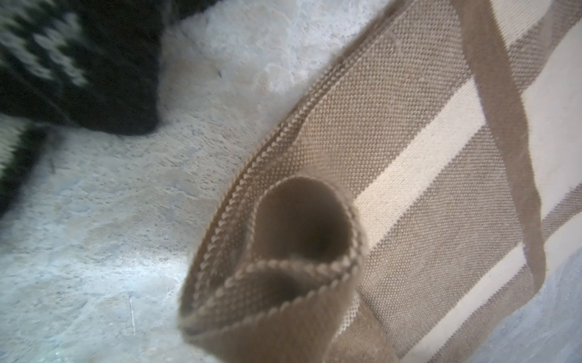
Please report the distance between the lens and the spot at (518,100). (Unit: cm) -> About 14.6 cm
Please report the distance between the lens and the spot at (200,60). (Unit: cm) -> About 8.8 cm
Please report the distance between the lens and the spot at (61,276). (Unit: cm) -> About 9.3 cm
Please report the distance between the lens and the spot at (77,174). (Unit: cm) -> About 8.6 cm
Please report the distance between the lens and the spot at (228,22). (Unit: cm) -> About 8.8 cm
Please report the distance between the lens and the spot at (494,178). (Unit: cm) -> About 16.1 cm
